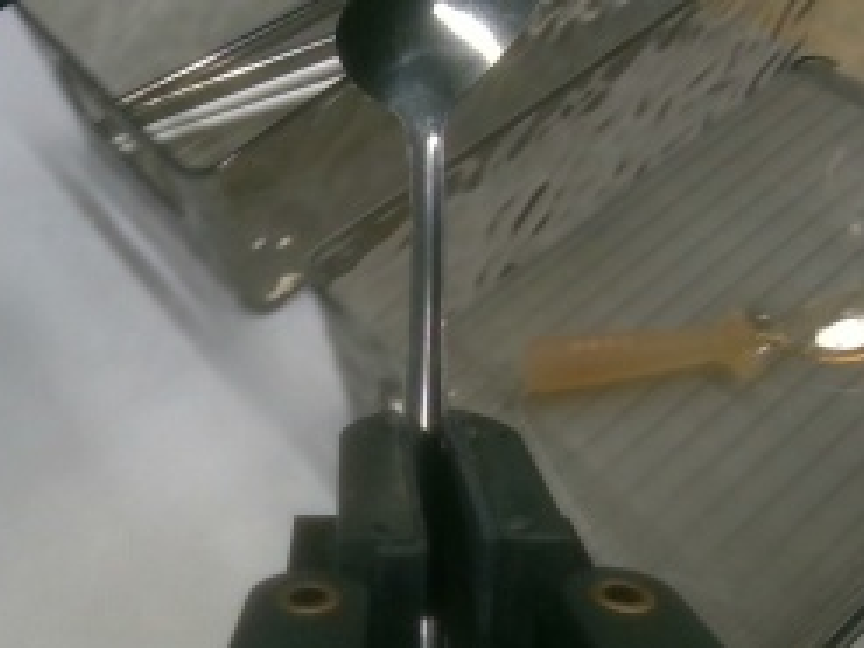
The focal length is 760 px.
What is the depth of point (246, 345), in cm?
29.3
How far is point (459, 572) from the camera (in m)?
0.080
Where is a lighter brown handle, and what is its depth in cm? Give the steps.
Position in the image: (575, 362)
Endpoints: (528, 364), (768, 344)
Span in pixels = √((768 - 528)² + (364 - 344)²) = 241 px
Real span ≈ 8.1 cm
Distance = focal length · real span / span in pixels = 760 · 8.1 / 241 = 25.5 cm
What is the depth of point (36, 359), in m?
0.303
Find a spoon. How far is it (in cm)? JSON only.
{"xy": [855, 324], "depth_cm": 26.1}
